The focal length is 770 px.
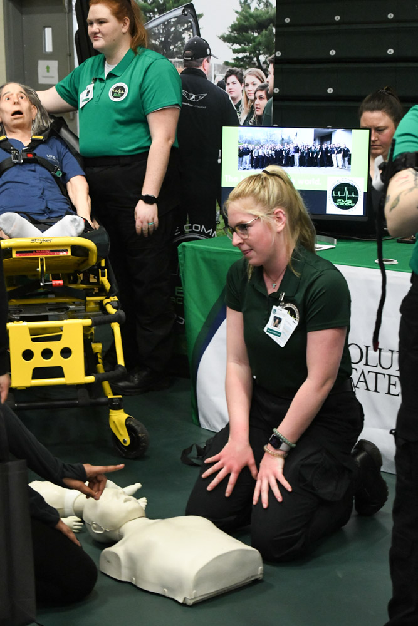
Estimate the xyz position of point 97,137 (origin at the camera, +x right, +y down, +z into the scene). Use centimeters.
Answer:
(-51, -80, 350)

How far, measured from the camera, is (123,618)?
191cm

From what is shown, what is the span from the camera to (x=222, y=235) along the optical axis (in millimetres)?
3979

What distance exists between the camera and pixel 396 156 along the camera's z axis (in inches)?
53.8

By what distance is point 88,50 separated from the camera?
13.7 ft

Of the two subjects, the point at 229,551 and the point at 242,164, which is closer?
the point at 229,551

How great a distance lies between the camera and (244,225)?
7.18 ft

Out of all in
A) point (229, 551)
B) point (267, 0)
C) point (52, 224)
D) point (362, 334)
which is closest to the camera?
point (229, 551)

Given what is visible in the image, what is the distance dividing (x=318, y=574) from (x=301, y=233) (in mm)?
983

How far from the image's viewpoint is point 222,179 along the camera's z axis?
3.23m

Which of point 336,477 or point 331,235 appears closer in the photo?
point 336,477

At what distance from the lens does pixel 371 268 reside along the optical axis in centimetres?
269

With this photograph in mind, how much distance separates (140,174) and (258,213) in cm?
146

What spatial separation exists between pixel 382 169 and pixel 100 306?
1.89 m

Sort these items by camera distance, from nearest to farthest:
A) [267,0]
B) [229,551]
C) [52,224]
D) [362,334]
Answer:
[229,551]
[362,334]
[52,224]
[267,0]

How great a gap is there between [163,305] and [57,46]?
8.38 ft

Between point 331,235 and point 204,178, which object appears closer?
point 331,235

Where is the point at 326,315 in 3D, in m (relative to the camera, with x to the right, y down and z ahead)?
(0.33, 0.01, 2.16)

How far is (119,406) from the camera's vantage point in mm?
2920

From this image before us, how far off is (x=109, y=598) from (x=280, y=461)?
2.01ft

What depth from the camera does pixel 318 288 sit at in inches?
86.4

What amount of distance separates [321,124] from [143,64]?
1.11m

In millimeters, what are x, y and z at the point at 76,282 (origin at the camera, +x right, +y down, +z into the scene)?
(-595, -137, 3457)
